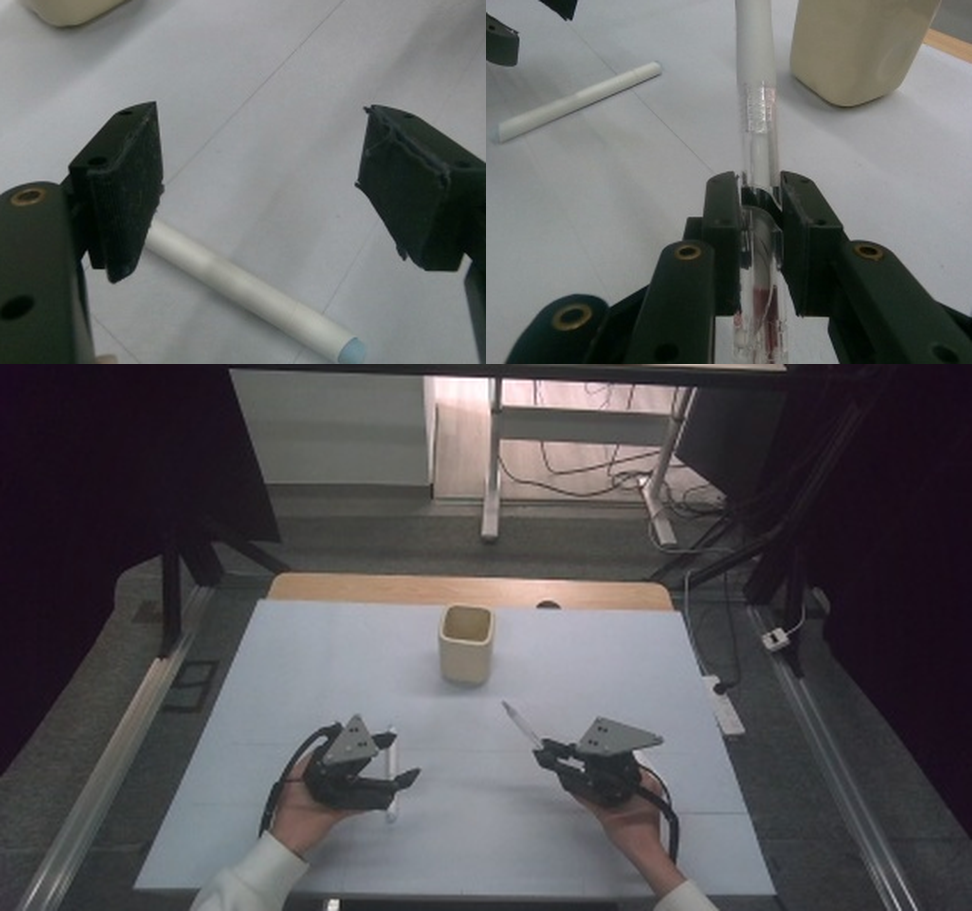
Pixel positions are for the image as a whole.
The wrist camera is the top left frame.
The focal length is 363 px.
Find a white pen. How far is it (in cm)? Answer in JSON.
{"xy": [243, 291], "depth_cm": 14.2}
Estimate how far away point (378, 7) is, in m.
0.246
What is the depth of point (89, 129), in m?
0.198
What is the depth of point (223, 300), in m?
0.149
